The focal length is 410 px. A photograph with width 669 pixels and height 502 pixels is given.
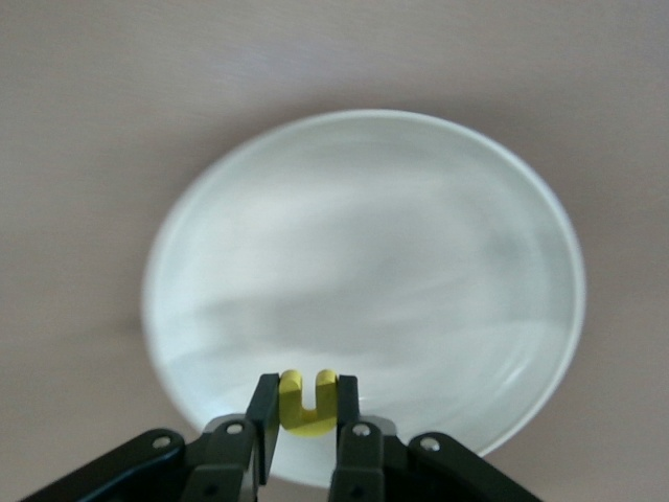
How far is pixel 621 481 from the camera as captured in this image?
250 millimetres

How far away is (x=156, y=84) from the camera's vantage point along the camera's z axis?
0.168 meters

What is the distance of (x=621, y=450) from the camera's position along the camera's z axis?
0.791 ft

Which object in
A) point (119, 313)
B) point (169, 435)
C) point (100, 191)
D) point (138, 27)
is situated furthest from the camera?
point (119, 313)

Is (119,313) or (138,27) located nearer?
(138,27)

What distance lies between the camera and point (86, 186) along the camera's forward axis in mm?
183

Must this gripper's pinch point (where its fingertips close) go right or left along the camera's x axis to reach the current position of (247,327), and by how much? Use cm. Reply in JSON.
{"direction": "left", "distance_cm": 3.5}

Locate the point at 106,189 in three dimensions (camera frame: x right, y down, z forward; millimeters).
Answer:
(-106, -29, 184)

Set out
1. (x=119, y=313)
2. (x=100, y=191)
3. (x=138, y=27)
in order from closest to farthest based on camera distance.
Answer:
(x=138, y=27) → (x=100, y=191) → (x=119, y=313)

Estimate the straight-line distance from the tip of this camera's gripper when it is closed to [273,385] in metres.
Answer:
0.022

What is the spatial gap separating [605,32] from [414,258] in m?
0.120

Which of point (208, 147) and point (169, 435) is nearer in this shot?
point (169, 435)

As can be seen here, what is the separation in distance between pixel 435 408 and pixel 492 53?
0.176 metres

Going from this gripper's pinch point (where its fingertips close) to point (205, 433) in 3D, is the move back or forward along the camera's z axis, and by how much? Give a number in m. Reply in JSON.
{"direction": "back", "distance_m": 0.041}

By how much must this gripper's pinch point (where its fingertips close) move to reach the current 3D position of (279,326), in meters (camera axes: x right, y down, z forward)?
(-0.018, -0.022, 0.042)

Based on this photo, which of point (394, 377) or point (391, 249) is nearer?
point (391, 249)

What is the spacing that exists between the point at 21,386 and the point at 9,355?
0.069 ft

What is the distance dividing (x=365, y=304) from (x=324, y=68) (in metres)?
0.109

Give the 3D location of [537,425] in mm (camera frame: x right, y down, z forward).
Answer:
(117, 101, 235)

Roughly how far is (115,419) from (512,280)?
23.2 centimetres

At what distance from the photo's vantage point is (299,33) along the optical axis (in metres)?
0.161

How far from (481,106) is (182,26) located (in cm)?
12.7

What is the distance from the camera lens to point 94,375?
0.222 metres

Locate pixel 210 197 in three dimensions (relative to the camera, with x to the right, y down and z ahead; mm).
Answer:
(-53, -23, 168)

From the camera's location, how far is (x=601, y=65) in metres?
0.165

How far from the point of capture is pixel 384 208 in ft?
0.601

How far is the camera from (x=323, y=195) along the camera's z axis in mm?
180
